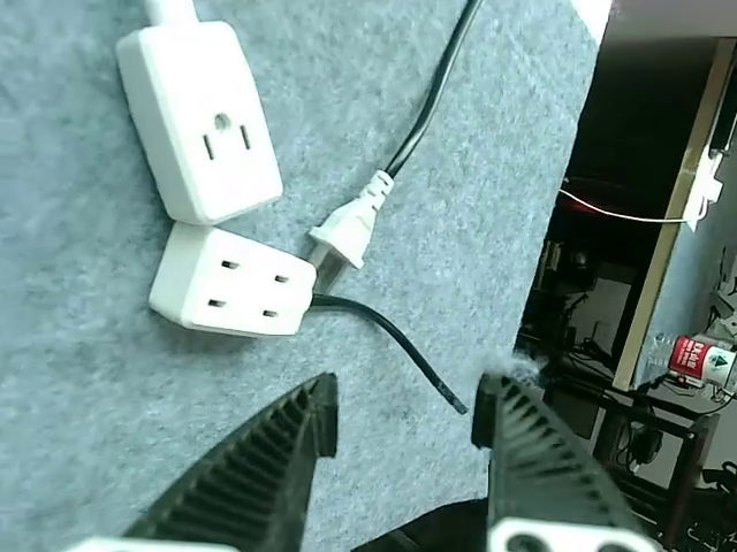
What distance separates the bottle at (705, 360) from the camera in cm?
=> 107.3 cm
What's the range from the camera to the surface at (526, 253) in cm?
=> 42.1 cm
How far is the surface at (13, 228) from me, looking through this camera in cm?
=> 13.6 cm
